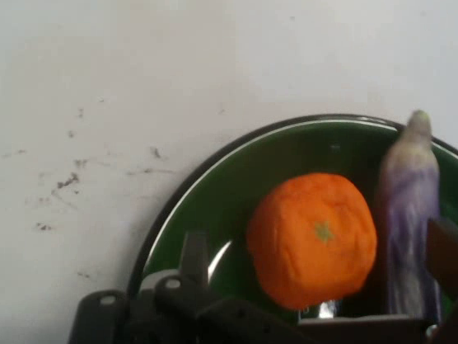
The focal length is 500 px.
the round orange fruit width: 62mm
